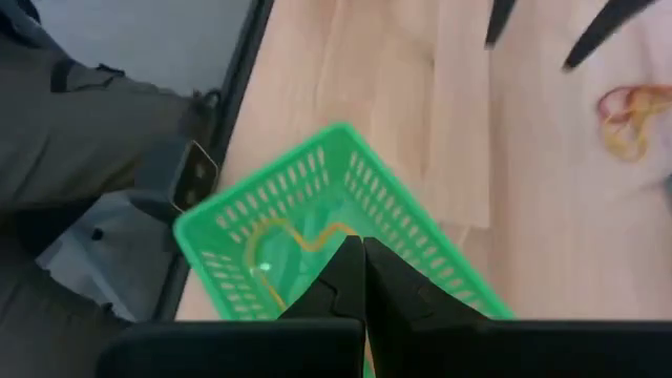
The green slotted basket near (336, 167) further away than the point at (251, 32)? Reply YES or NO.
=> NO.
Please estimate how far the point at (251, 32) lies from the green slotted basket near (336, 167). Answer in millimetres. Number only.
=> 164
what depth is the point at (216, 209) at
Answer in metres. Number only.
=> 0.187
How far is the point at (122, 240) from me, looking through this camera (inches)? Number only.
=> 36.9
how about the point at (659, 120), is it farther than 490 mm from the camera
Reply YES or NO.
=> NO.
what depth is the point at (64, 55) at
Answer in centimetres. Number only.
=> 52.8
